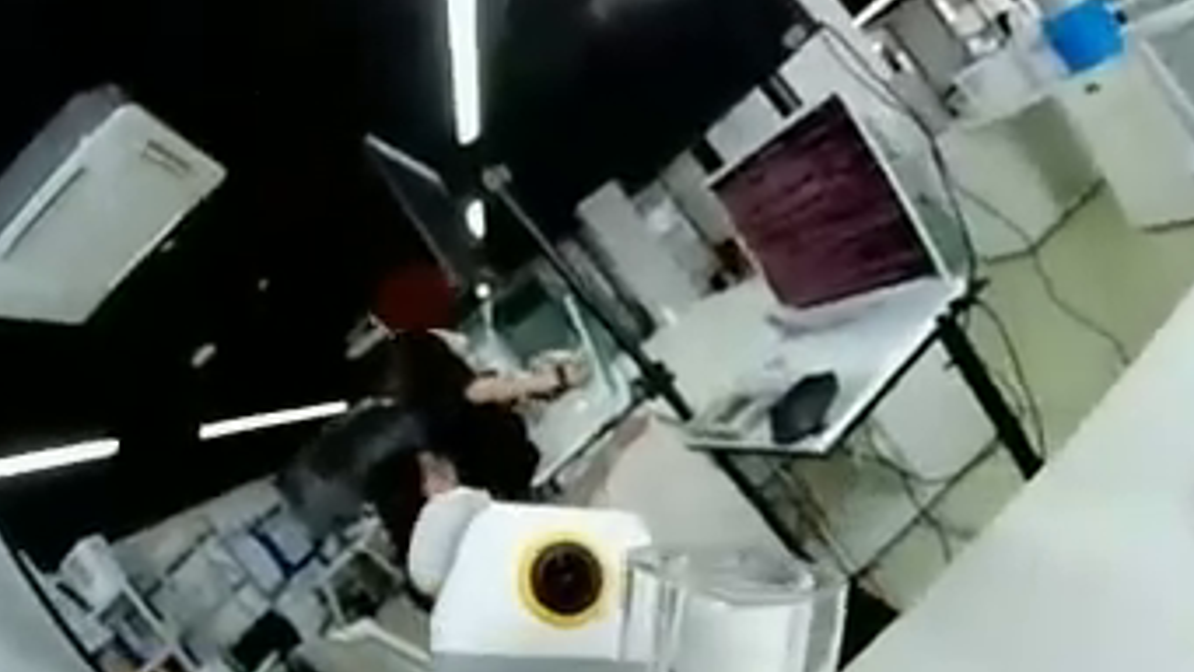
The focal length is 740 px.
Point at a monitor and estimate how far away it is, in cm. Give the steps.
Location: (828, 225)
Edge pixels: (774, 137), (868, 293)
Size in the image = √((868 - 774)² + (293 - 137)²) = 182 px
True size ≈ 21.2 cm
Depth = focal length × true size / size in the image = 740 × 21.2 / 182 = 86.2 cm
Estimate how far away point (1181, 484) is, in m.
0.451
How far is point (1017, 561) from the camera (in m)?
0.524
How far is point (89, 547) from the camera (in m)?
3.739
